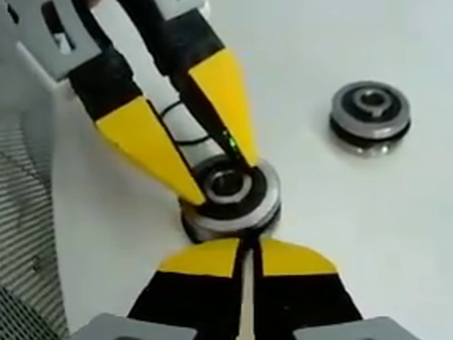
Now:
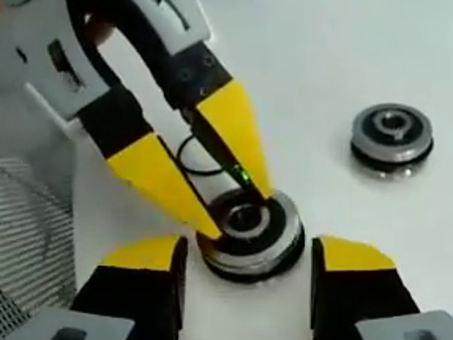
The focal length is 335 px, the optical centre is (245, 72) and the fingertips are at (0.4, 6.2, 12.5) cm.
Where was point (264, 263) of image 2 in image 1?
[243, 228]
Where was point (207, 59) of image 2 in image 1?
[201, 26]
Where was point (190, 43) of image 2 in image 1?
[185, 10]
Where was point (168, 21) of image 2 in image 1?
out of view
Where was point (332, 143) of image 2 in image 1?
[312, 115]
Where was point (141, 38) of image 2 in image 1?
[135, 3]
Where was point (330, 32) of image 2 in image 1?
[314, 7]
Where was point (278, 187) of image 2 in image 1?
[262, 156]
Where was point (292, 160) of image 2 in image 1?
[274, 130]
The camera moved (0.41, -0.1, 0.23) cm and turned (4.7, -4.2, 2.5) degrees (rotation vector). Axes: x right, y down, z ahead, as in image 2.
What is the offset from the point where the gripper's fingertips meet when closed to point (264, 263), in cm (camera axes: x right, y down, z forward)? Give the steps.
Match in image 1: (243, 228)
Lens distortion: too large to triangulate
Depth: about 10.7 cm
Right of the camera: about 0.7 cm
Down from the camera: about 6.9 cm
From the fingertips = (right, down, depth) - fingertips = (0.7, 6.9, 10.7) - (0.4, 6.2, 12.5) = (0.3, 0.7, -1.8) cm
Would closing now pinch that exact spot? yes
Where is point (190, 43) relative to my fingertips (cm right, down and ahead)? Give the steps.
Match in image 1: (185, 10)
Lens distortion: too large to triangulate
Depth: about 13.3 cm
Right of the camera = (x - centre x) * depth / focal length = (190 - 245) * 13.3 / 335 = -2.2 cm
Down from the camera = (y - centre y) * depth / focal length = (43 - 72) * 13.3 / 335 = -1.2 cm
From the fingertips = (right, down, depth) - fingertips = (-2.2, -1.2, 13.3) - (0.4, 6.2, 12.5) = (-2.6, -7.4, 0.8) cm
Would closing now pinch that exact spot? no
